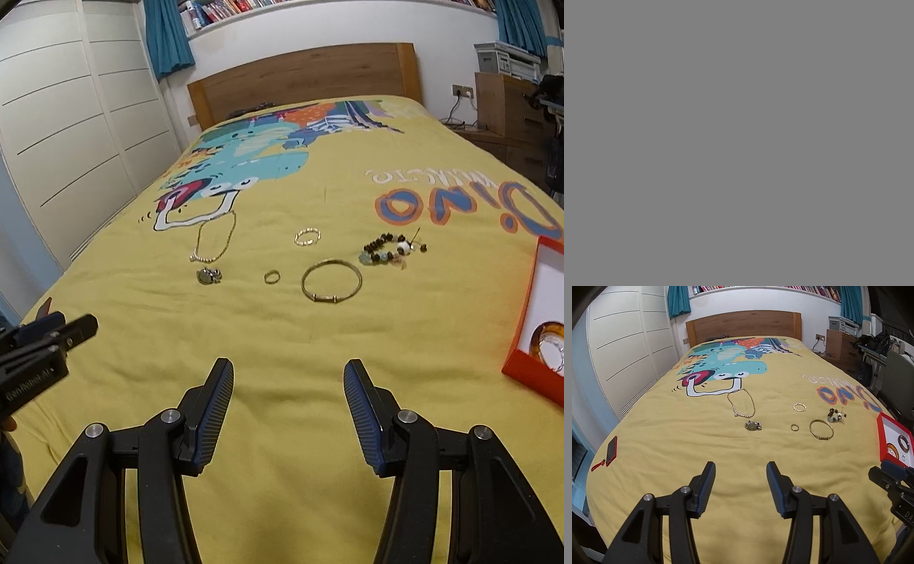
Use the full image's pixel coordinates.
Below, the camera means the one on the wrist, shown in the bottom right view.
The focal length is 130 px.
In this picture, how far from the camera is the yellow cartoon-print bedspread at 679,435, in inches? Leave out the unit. 12.9
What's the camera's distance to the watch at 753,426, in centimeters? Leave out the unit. 32.3
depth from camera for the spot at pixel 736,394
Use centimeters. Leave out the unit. 43.6
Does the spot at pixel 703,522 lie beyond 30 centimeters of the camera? Nope.
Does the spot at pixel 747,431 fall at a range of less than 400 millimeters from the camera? Yep.
